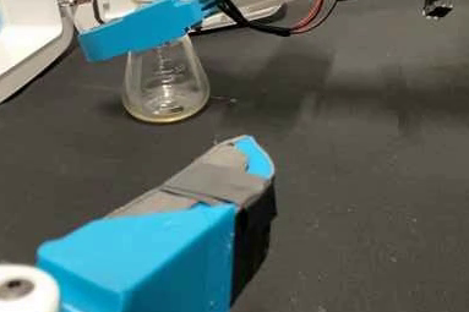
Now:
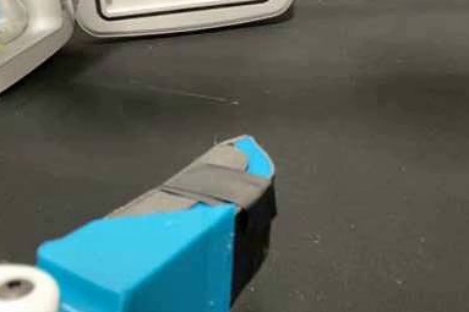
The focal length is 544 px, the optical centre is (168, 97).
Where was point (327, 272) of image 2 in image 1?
[327, 253]
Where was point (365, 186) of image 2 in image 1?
[361, 173]
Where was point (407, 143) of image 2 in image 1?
[400, 131]
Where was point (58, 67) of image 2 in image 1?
[60, 73]
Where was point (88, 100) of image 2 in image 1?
[92, 103]
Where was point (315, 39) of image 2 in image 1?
[309, 36]
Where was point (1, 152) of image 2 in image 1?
[11, 155]
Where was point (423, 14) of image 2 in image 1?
[413, 8]
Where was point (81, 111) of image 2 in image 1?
[85, 114]
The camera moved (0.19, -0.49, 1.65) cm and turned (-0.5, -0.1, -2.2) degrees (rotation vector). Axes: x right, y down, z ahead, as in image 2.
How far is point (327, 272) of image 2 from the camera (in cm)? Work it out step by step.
In image 1: (327, 253)
Lens distortion: small
With the camera's turn undone = (327, 253) rotated by (0.5, 0.1, 2.2) degrees = (322, 254)
Parallax in y = 254 - 272 = -18 px
Pixels from centre = 254 - 97 = 157 px
Depth = (focal length * move down - pixels from centre * move ahead) / parallax = (544 * (-0.49) - 157 * 1.65) / (-18) = (-266.56 - 259.05) / (-18) = -525.61 / (-18) = 29.2 cm
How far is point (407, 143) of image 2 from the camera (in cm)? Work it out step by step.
In image 1: (400, 131)
Lens distortion: small
With the camera's turn undone = (400, 131) rotated by (0.5, 0.1, 2.2) degrees = (400, 135)
Parallax in y = 135 - 143 = -8 px, too small to triangulate
Depth by eye ≈ 39.8 cm
